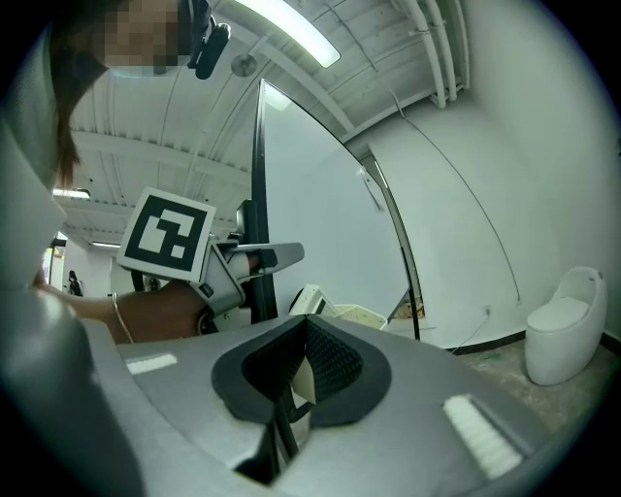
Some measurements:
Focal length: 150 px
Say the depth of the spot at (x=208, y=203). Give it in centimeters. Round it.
approx. 242cm
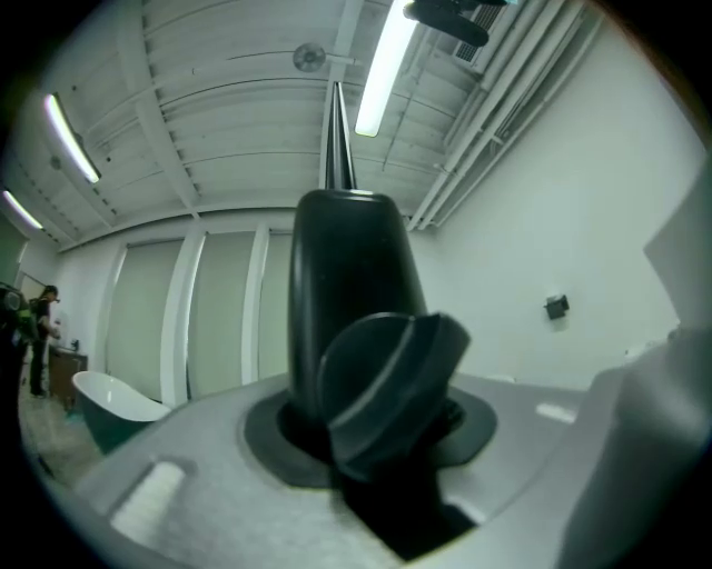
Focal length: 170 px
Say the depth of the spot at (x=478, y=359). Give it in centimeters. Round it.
approx. 137cm
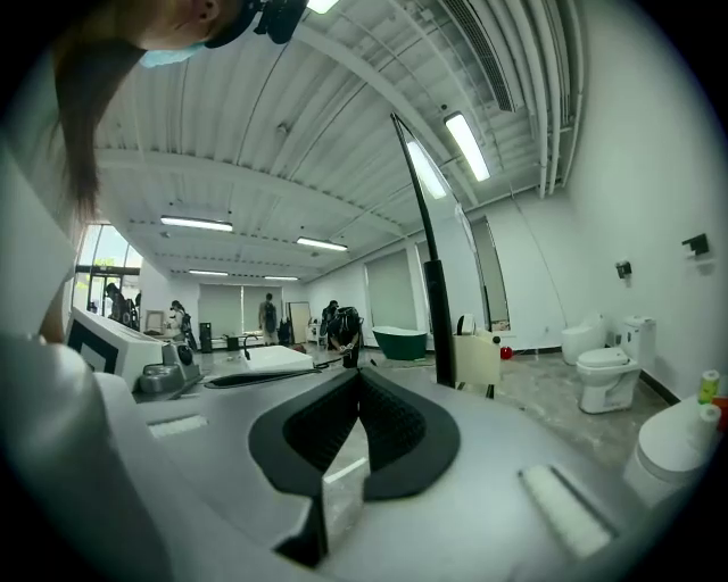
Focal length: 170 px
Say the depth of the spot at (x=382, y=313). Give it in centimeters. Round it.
approx. 413cm
